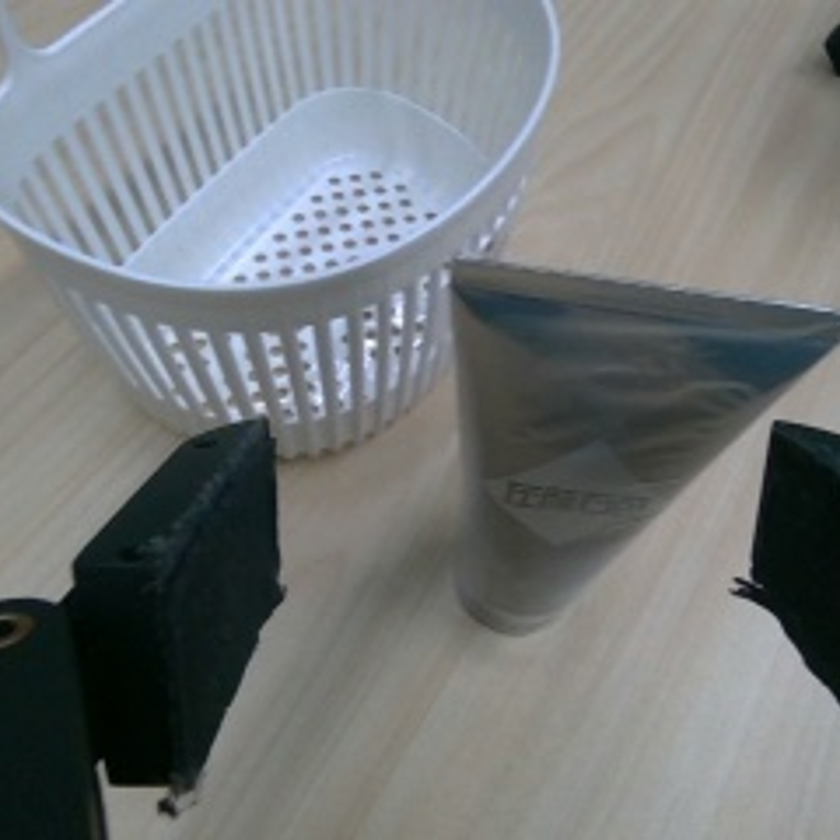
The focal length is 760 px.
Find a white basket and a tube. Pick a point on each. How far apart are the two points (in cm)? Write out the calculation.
White basket: pixel (246, 159), depth ~ 27.2 cm
Tube: pixel (617, 376), depth ~ 12.3 cm
Difference in the image plane ~ 13.3 cm
Depth difference = 27.2 - 12.3 = 14.9 cm
Total distance = sqrt(difference in the image plane**2 + depth difference**2) = sqrt(13.3**2 + 14.9**2) = 20.0 cm
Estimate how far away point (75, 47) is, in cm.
19.1
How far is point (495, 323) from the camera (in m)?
0.120
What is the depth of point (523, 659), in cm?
22.7
